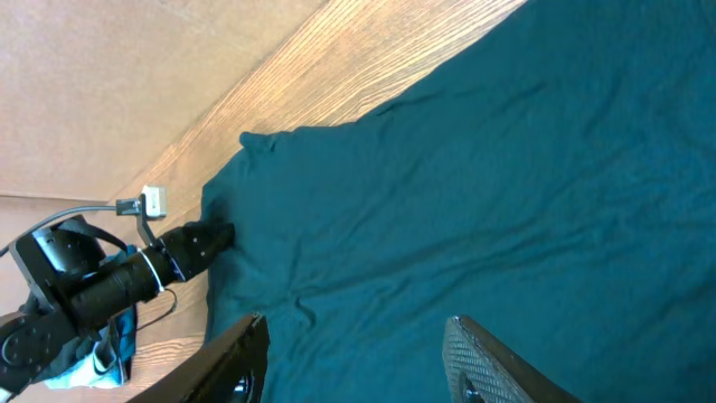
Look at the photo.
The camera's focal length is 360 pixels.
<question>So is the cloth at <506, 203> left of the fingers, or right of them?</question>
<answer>Confirmed: right.</answer>
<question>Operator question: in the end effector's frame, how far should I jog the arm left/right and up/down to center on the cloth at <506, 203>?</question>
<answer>It's 4.8in to the right and 2.1in down in the gripper's frame.</answer>
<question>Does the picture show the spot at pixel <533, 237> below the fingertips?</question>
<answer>No.</answer>
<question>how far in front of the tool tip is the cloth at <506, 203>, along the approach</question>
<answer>7.6in from the fingertips.</answer>
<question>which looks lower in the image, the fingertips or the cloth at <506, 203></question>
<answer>The fingertips are lower in the image.</answer>
